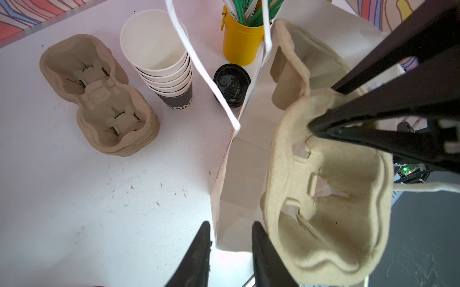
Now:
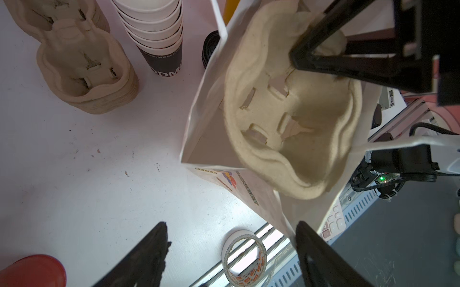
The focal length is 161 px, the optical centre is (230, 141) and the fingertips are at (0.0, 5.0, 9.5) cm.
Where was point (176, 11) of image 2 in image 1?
[185, 62]
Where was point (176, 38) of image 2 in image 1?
[187, 81]
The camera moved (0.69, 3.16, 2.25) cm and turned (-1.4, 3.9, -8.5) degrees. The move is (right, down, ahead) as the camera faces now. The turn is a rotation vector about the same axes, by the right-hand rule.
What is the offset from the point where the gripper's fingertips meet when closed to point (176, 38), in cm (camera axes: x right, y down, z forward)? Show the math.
Same point in image 1: (187, 81)
Lens distortion: small, but non-square pixels can throw off triangulation
Depth by eye ≈ 24.6 cm
Right of the camera ≈ -8.3 cm
Down from the camera ≈ -14.7 cm
Offset = (right, down, depth) - fingertips = (-8.3, -14.7, 24.6) - (0.0, 5.0, 9.5) = (-8.3, -19.7, 15.1) cm
Between the fingers? no
